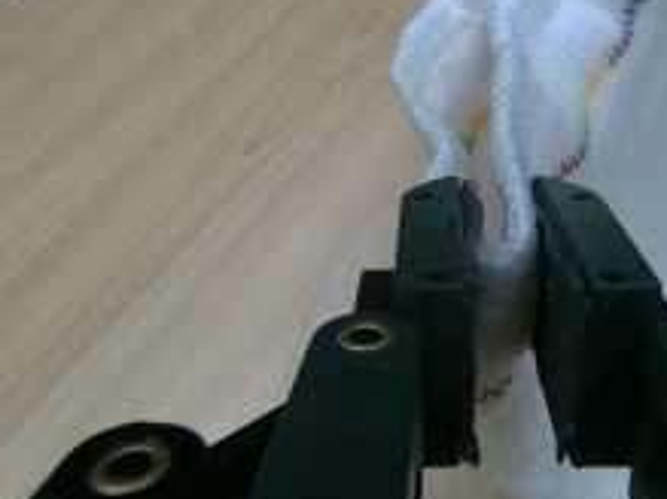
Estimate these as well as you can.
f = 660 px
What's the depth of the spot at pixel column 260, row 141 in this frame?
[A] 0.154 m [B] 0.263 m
B
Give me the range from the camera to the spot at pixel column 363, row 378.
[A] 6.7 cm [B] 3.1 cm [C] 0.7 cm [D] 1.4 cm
A
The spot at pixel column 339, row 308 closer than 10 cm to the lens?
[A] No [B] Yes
A
